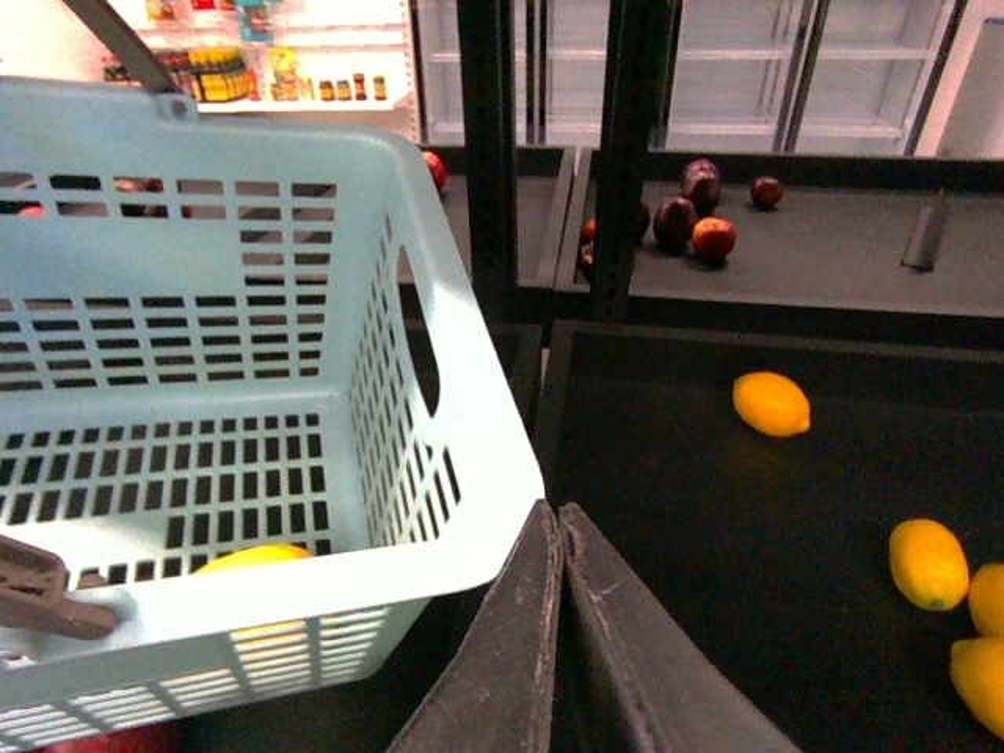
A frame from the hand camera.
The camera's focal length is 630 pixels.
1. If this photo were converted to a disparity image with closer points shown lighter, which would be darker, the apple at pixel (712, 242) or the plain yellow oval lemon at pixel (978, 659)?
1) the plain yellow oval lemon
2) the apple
2
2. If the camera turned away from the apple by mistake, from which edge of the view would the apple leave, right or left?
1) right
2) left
1
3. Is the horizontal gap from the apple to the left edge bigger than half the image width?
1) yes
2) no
1
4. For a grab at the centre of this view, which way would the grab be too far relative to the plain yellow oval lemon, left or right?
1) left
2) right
1
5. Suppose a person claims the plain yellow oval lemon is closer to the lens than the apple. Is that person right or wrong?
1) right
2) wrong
1
